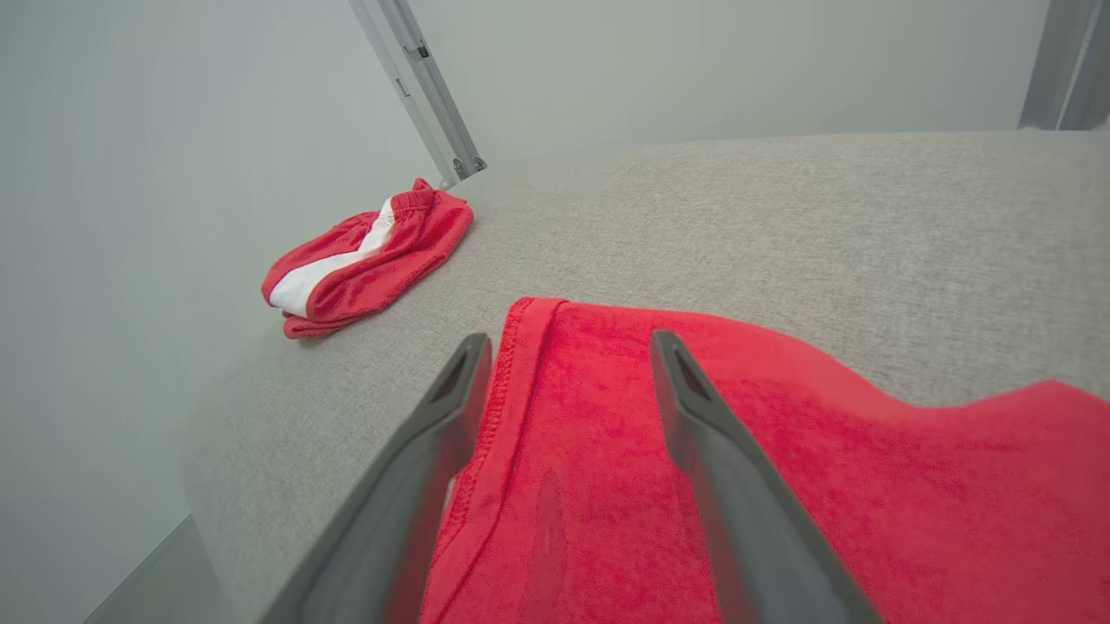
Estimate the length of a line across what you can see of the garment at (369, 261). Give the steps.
Real size ~ 17.8 cm
Endpoints: (283, 311), (467, 206)
Size in pixels = sqrt((467 - 283)**2 + (311 - 206)**2) = 212 px
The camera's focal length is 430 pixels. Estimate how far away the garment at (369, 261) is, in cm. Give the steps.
Depth = focal length * real size / size in pixels = 430 * 17.8 / 212 = 36.1 cm
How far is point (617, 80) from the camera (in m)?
0.71
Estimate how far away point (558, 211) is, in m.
0.37
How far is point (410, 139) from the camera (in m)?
0.89
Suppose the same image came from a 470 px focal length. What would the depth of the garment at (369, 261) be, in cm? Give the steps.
Depth = focal length * real size / size in pixels = 470 * 17.8 / 212 = 39.5 cm
